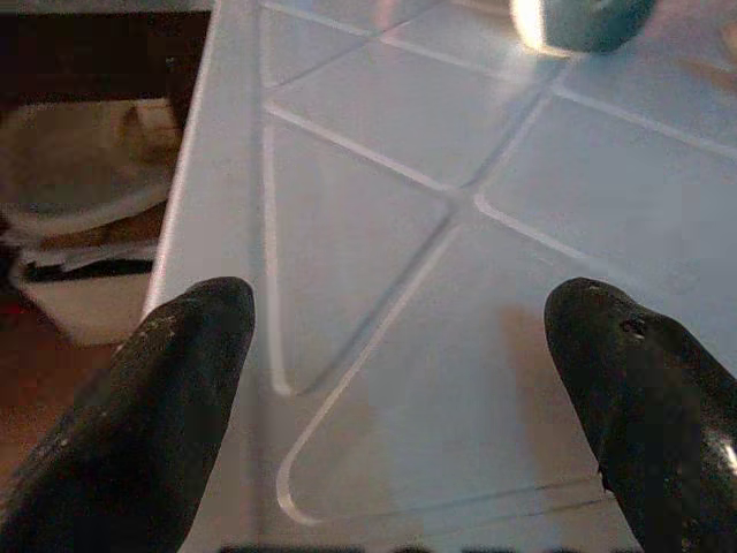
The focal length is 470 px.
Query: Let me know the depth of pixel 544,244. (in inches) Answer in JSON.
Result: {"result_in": 5.7}
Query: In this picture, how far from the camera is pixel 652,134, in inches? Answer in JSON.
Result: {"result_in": 8.2}
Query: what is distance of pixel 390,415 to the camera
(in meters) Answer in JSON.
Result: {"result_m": 0.101}
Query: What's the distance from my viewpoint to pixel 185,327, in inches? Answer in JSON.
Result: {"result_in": 2.8}
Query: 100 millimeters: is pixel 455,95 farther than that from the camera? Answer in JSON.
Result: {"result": true}
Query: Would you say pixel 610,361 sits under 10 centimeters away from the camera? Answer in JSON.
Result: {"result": true}
